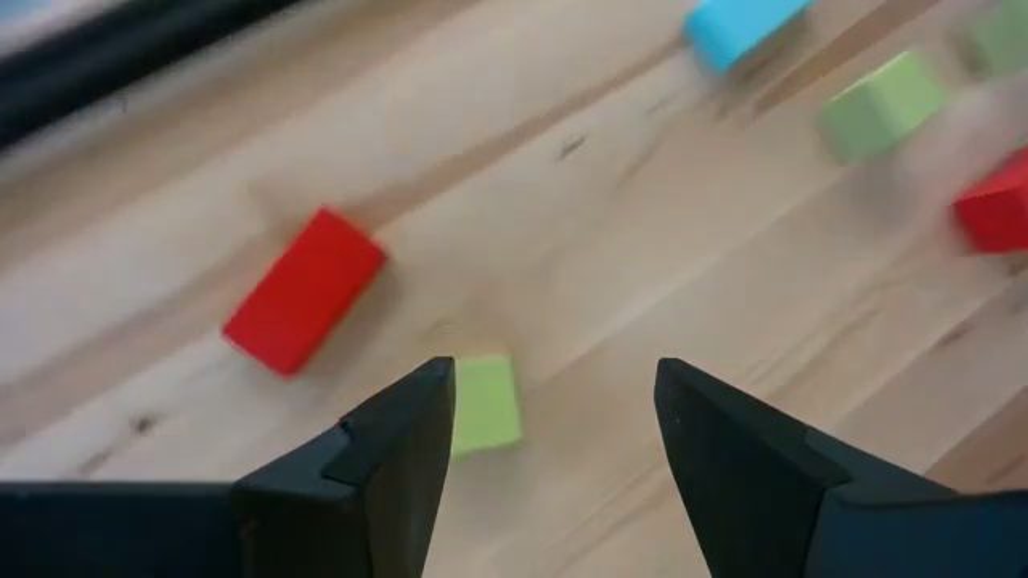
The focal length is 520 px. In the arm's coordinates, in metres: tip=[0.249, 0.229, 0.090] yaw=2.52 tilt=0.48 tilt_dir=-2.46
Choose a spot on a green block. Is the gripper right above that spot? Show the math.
Green block: pixel (487, 419)
Spot straight below the gripper: (514, 371)
Offset right in the picture ~ -0.010 m
Offset up in the picture ~ -0.017 m
Picture right, in the arm's axes = (cos(yaw), sin(yaw)) = (cos(2.52), sin(2.52)) = (-0.813, 0.582)
Picture up, in the arm's axes = (-sin(yaw), cos(yaw)) = (-0.582, -0.813)
Move = offset right * picture right + offset up * picture up = -0.010 * (-0.813, 0.582) + (-0.017) * (-0.582, -0.813) = (0.018, 0.008) m
New position = tip + move = (0.249, 0.229) + (0.018, 0.008) = (0.267, 0.237) m
Distance to move = sqrt(0.018**2 + 0.008**2) = 0.01970 m
Lined up (within 0.02 m)? 0.01970 < 0.02, so yes
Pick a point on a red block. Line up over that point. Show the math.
Red block: pixel (318, 275)
Spot straight below the gripper: (514, 371)
Offset right in the picture ~ -0.070 m
Offset up in the picture ~ 0.035 m
Picture right, in the arm's axes = (cos(yaw), sin(yaw)) = (cos(2.52), sin(2.52)) = (-0.813, 0.582)
Picture up, in the arm's axes = (-sin(yaw), cos(yaw)) = (-0.582, -0.813)
Move = offset right * picture right + offset up * picture up = -0.070 * (-0.813, 0.582) + 0.035 * (-0.582, -0.813) = (0.037, -0.069) m
New position = tip + move = (0.249, 0.229) + (0.037, -0.069) = (0.286, 0.160) m
Distance to move = sqrt(0.037**2 + (-0.069)**2) = 0.078 m
Lined up before moving (within 0.02 m)? 0.078 >= 0.02, so no
